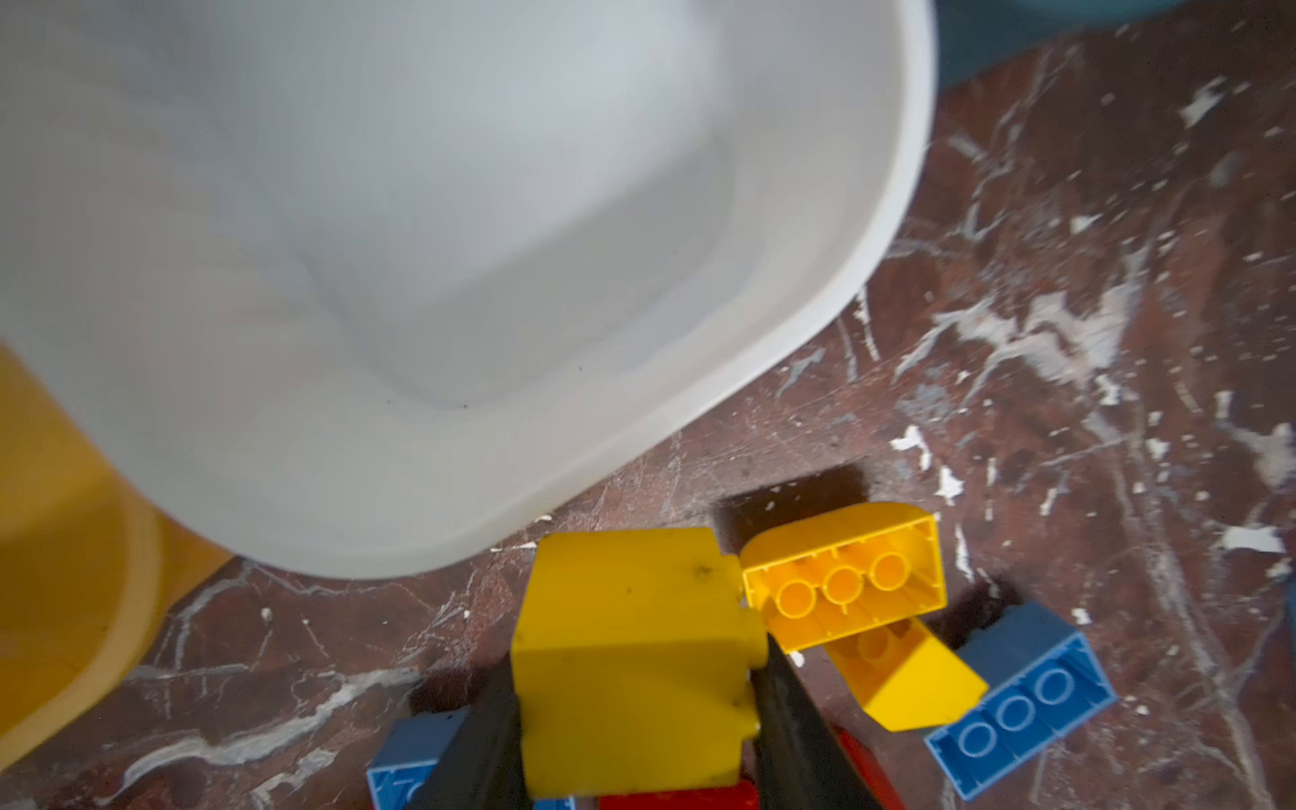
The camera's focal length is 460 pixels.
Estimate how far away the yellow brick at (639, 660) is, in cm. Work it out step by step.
Physical span ≈ 4.2 cm
Edge pixels: (513, 668), (766, 653)
Apparent span = √((766 − 513)² + (668 − 653)²) = 253 px
Distance from the camera = focal length × physical span ÷ apparent span = 460 × 4.2 ÷ 253 = 7.6 cm
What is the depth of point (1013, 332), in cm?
16.0
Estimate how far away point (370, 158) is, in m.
0.132
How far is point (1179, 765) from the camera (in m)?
0.198
